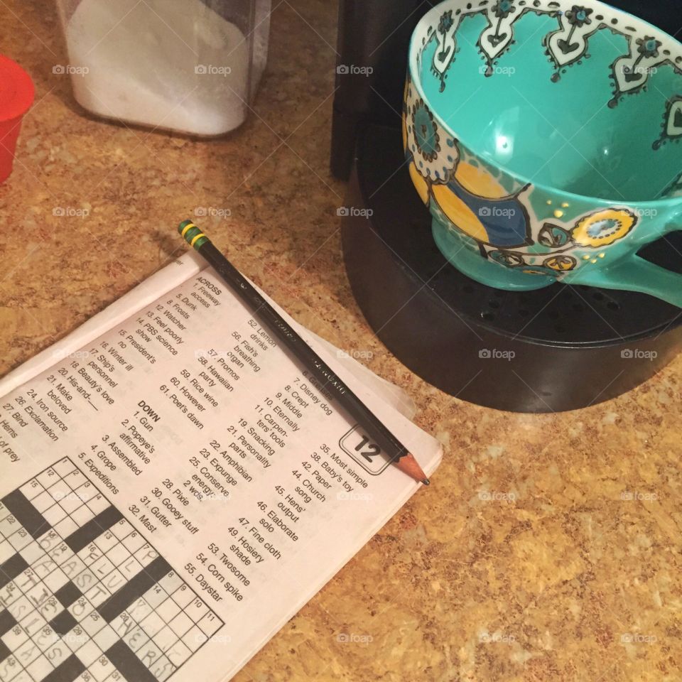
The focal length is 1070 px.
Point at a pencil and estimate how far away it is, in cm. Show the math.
Location: (303, 352)
Endpoints: (182, 222), (427, 484)
Size in pixels = √((427 - 182)² + (484 - 222)²) = 359 px
True size ≈ 15.8 cm
Distance from the camera = focal length · true size / size in pixels = 1070 · 15.8 / 359 = 47.1 cm
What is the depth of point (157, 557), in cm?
42.0
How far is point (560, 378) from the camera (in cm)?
46.1
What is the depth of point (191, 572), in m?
0.420
